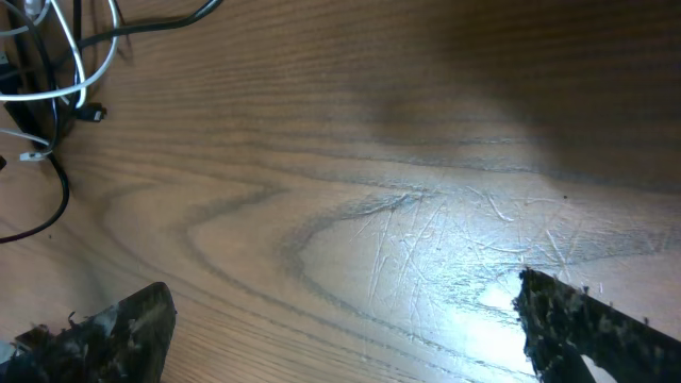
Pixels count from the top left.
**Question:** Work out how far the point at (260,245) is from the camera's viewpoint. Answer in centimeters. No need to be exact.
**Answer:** 21 centimeters

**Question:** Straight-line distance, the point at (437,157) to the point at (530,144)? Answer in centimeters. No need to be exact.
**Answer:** 3 centimeters

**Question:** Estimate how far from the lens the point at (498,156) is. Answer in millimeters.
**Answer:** 133 millimeters

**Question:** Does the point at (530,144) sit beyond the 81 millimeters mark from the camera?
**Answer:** Yep

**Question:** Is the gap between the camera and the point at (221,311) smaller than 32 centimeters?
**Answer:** Yep

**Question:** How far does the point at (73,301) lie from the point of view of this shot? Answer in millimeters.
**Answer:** 363 millimeters

